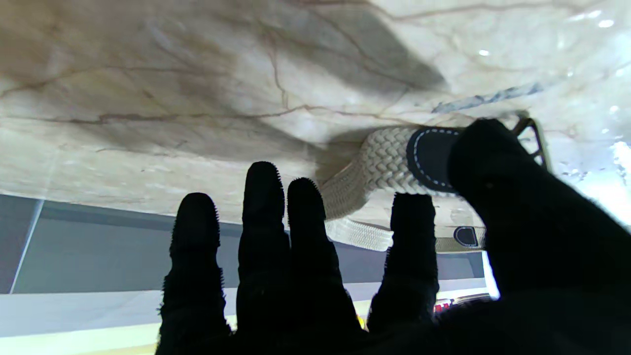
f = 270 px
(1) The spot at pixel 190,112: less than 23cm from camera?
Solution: yes
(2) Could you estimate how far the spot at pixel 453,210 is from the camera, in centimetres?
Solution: 31.7cm
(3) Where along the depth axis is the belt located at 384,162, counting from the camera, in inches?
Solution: 5.0in
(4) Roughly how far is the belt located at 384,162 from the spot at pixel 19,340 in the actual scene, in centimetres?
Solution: 31.8cm
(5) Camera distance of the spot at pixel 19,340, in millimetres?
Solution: 212mm
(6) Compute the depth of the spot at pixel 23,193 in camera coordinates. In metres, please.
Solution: 0.232m
